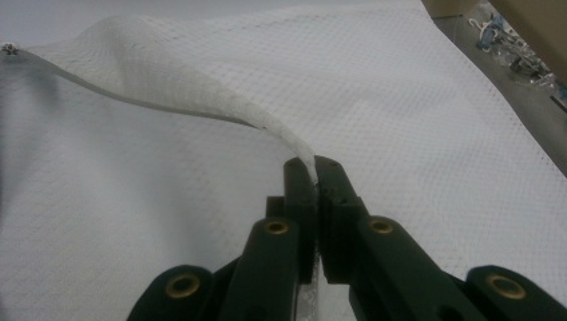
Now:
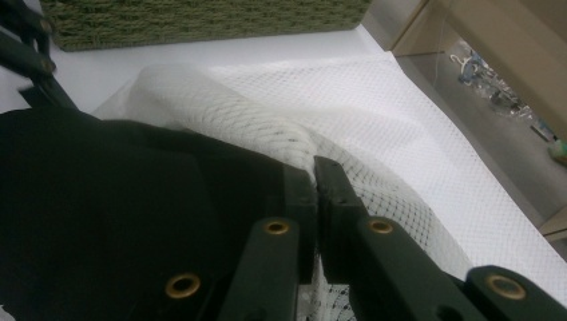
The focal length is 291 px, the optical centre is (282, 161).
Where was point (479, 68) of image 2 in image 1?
[499, 33]
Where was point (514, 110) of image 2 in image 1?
[534, 79]
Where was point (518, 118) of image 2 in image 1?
[538, 87]
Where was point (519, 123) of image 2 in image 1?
[539, 93]
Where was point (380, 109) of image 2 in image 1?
[406, 64]
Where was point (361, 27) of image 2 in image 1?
out of view
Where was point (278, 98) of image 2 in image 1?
[289, 49]
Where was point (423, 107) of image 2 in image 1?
[454, 63]
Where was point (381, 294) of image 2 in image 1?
on the gripper
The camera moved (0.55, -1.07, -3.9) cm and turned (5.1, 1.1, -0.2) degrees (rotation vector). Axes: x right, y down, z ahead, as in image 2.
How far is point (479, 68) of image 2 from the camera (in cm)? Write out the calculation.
Same point in image 1: (499, 33)
Lens distortion: small
Without the rotation = (499, 33) rotated by (-5.1, -1.1, 0.2) degrees = (484, 65)
Disparity in x = 484 - 479 = 5 px, too small to triangulate
Depth: about 179.4 cm
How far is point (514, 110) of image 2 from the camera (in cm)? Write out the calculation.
Same point in image 1: (534, 79)
Lens distortion: small
Without the rotation = (534, 79) rotated by (-5.1, -1.1, 0.2) degrees = (520, 108)
Disparity in x = 520 - 514 = 6 px, too small to triangulate
Depth: about 173.6 cm
